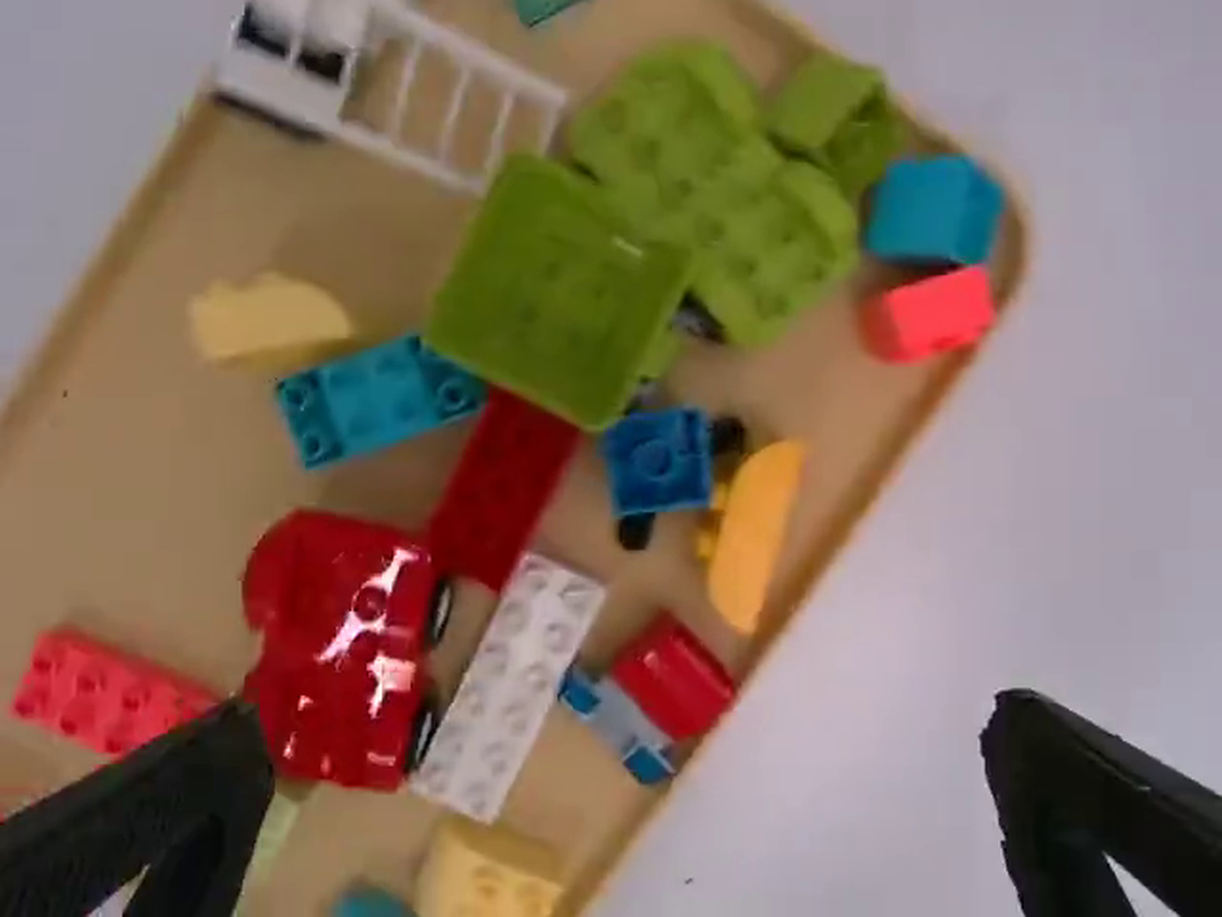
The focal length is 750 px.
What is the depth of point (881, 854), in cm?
28.2
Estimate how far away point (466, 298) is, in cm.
22.3
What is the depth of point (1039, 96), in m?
0.267
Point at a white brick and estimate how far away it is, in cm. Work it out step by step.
Pixel: (508, 686)
Edge pixels: (448, 809), (568, 568)
Apparent size = √((568 - 448)² + (809 - 568)²) = 269 px
Actual size ≈ 9.9 cm
Distance = focal length × actual size / apparent size = 750 × 9.9 / 269 = 27.6 cm
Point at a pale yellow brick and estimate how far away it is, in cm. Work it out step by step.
Pixel: (489, 875)
Edge pixels: (421, 867), (558, 867)
Apparent size = 558 - 421 = 137 px
Actual size ≈ 5.1 cm
Distance = focal length × actual size / apparent size = 750 × 5.1 / 137 = 27.9 cm
